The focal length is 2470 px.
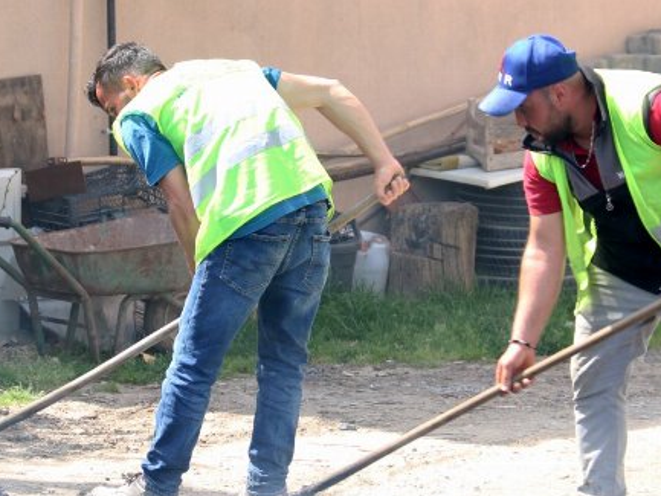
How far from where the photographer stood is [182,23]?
1404cm

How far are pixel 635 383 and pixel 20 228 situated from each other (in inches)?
122

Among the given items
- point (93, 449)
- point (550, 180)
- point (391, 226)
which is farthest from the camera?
point (391, 226)

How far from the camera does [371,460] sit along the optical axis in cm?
742

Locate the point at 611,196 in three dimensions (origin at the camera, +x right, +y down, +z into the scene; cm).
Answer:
(78, -14, 683)

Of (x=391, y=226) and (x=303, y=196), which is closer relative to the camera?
(x=303, y=196)

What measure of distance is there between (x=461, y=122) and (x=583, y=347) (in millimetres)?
8885

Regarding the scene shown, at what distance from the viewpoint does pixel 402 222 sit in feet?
48.6

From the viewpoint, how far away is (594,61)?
16.4 meters

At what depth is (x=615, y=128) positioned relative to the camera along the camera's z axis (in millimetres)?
6730

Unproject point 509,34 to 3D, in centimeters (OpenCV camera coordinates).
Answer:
(116, -139, 1610)

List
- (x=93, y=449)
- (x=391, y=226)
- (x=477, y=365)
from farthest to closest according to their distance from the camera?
(x=391, y=226) → (x=477, y=365) → (x=93, y=449)

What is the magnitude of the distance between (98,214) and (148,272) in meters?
1.39

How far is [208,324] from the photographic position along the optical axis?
288 inches

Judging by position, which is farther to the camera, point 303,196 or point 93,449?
point 93,449

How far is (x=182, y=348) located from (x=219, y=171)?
1.81ft

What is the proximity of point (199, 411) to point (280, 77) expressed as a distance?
3.84 feet

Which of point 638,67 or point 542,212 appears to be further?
point 638,67

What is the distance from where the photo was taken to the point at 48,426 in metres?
10.4

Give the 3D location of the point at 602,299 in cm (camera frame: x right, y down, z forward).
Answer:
(79, 15, 722)

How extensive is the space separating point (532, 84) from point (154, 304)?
590 cm

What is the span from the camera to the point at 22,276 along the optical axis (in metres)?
12.1

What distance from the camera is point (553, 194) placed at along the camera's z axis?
7140 millimetres
